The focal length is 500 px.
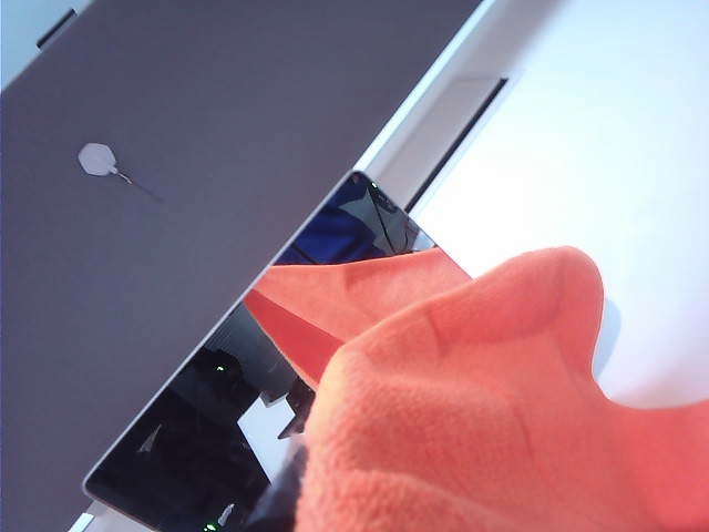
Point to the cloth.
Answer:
(499, 420)

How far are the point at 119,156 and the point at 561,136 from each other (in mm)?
434

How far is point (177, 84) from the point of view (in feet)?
1.671

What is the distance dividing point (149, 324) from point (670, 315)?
49.2 centimetres

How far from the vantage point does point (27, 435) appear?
0.510m

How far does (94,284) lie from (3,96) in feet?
0.611

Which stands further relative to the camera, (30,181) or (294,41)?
(294,41)

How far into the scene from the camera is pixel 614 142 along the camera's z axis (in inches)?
17.82

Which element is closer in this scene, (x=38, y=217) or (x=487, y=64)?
(x=38, y=217)

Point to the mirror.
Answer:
(199, 433)

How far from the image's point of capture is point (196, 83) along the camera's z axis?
52.0cm

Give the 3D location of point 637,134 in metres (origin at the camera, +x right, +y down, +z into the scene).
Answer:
(0.239, -0.116, 0.442)

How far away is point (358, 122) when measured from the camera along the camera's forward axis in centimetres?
64.7

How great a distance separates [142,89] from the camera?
0.492 metres

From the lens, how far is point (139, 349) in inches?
21.86

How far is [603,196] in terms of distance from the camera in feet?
1.392

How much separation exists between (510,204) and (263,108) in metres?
0.293

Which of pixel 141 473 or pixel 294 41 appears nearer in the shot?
pixel 141 473

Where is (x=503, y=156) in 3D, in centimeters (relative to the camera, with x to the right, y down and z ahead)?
(14.7, -11.7, 53.1)
